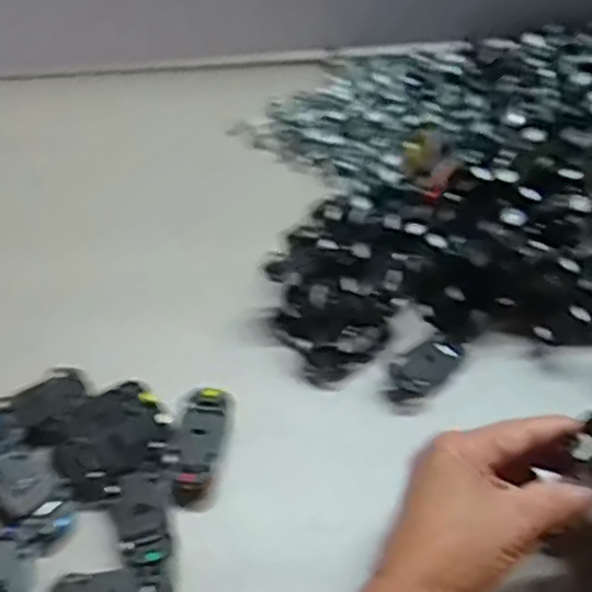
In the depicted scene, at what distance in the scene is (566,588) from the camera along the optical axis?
0.439 m

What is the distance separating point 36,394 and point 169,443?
0.092m

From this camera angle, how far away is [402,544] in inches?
14.40

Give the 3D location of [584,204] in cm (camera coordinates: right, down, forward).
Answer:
(18.9, -6.0, 53.6)

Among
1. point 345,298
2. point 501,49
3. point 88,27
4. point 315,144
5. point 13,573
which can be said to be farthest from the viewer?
point 88,27

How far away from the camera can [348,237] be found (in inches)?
20.90

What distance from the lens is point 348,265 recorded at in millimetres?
517

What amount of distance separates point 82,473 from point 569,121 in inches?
18.59

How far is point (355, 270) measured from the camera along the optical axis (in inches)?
20.35

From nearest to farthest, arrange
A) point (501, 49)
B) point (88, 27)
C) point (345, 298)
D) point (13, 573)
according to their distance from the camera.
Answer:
point (13, 573), point (345, 298), point (501, 49), point (88, 27)

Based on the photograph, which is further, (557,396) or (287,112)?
(287,112)

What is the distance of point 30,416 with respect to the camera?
467mm

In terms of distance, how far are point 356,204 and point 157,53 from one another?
51.2 centimetres

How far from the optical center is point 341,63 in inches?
29.96

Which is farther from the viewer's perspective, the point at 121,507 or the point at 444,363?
the point at 444,363

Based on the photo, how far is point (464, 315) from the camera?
54.1cm

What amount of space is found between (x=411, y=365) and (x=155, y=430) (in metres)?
0.168

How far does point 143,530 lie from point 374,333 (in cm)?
18.9

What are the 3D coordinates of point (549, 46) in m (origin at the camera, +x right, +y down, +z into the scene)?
(0.221, -0.217, 0.718)

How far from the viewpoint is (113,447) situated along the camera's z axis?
0.444 m

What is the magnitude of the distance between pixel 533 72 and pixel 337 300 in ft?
1.145

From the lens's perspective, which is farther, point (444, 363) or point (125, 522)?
point (444, 363)

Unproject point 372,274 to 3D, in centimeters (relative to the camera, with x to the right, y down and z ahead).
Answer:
(4.9, -1.4, 52.1)
